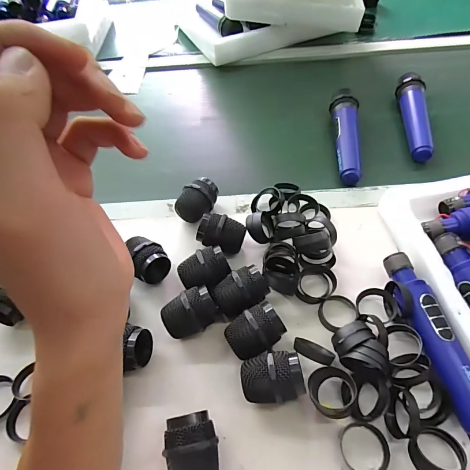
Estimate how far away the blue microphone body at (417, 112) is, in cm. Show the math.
Endpoints: (408, 73), (420, 163)
True size: about 15.6 cm
Size in the image = sqrt((420 - 408)^2 + (163 - 73)^2) = 91 px
Focal length: about 330 px
Distance from the camera = focal length * true size / size in the image = 330 * 15.6 / 91 = 56.6 cm
